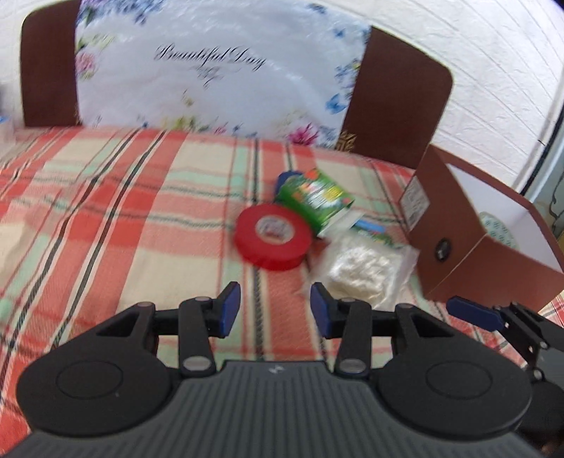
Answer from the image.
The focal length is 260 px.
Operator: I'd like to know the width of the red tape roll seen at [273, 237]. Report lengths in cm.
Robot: 6.7cm wide.
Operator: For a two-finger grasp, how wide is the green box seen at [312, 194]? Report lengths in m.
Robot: Roughly 0.059m.
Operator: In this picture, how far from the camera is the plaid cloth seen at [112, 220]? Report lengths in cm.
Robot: Estimated at 21.7cm.
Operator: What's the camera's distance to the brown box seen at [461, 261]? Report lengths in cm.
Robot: The depth is 19.4cm.
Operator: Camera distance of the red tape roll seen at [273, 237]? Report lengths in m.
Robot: 0.230m or so.
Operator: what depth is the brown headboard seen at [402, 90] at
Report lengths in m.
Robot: Around 0.374m.
